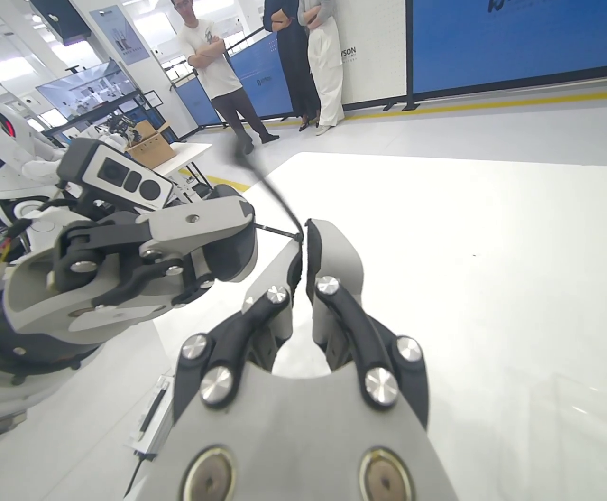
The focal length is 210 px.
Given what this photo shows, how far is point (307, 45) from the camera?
6.976 feet

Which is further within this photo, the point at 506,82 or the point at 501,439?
the point at 506,82

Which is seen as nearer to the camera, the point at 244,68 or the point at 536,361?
the point at 536,361

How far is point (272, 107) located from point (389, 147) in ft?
7.106

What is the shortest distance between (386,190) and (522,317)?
26.9 cm

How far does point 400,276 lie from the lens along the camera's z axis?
0.926 feet

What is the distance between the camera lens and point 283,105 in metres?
2.965

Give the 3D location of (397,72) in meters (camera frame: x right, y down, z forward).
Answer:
(0.751, -1.570, 2.050)

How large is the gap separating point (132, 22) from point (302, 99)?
312.7 centimetres

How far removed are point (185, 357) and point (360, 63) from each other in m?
2.779

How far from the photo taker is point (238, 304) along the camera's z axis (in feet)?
1.096

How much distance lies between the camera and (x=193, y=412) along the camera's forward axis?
0.175 feet

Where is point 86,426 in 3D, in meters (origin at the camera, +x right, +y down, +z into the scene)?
(-1.065, 0.876, 0.947)

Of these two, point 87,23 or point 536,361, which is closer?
point 536,361

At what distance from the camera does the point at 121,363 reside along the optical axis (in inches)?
43.60

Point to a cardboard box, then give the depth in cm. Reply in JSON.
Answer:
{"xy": [151, 144], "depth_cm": 136.4}

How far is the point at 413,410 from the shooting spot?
57 millimetres

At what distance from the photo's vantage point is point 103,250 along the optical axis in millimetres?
98
